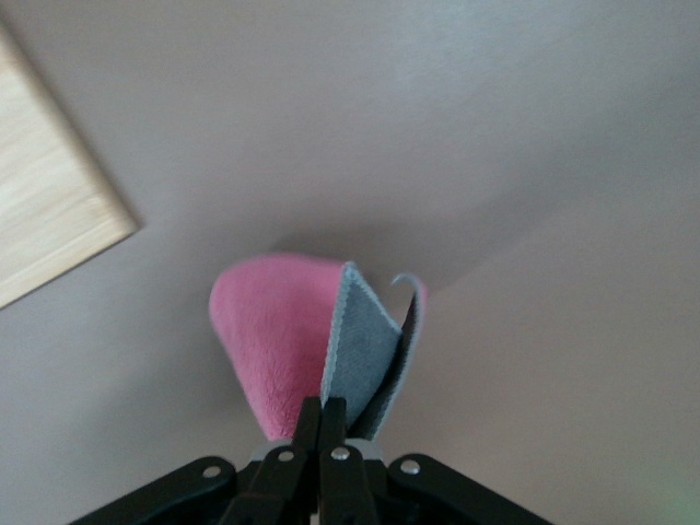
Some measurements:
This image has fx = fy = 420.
[INFO] the spot at pixel [323, 468] depth value (cm): 10.9
[INFO] the spot at pixel [410, 435] depth value (cm): 41.7
[INFO] the spot at pixel [94, 156] camera distance (cm): 35.5
